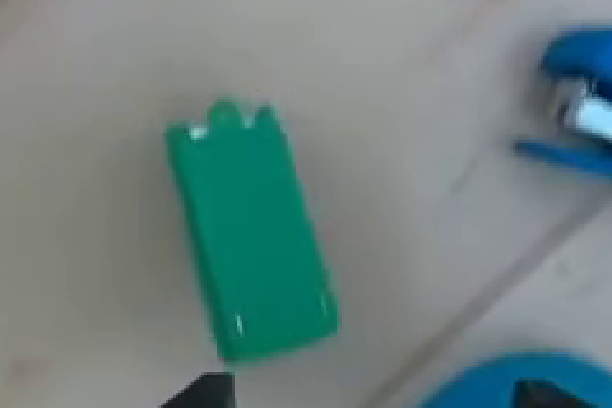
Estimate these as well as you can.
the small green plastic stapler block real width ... 17 mm
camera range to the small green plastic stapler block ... 122 mm
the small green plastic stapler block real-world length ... 38 mm
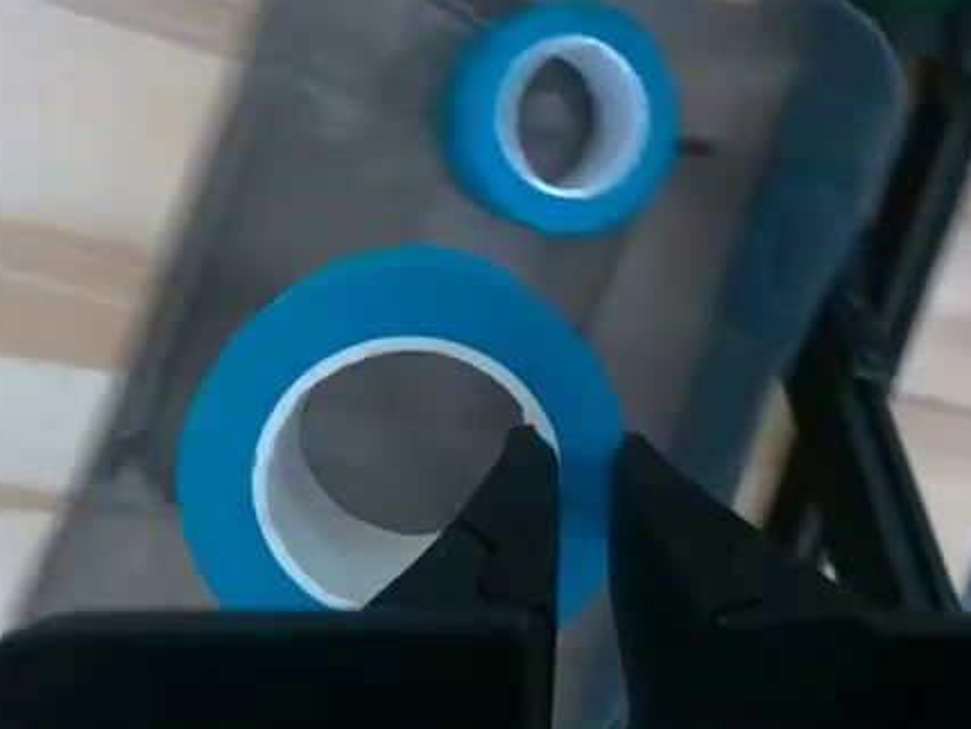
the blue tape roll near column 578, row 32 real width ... 64 mm
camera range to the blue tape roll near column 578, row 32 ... 192 mm
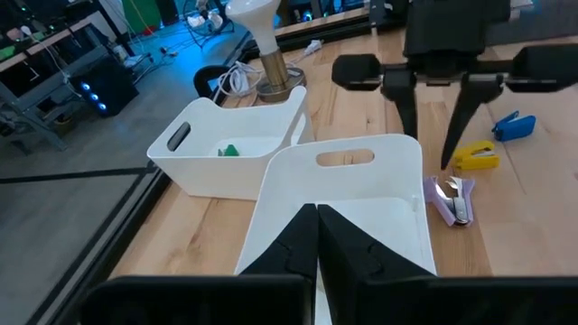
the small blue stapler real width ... 27 mm
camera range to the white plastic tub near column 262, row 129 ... 450 mm
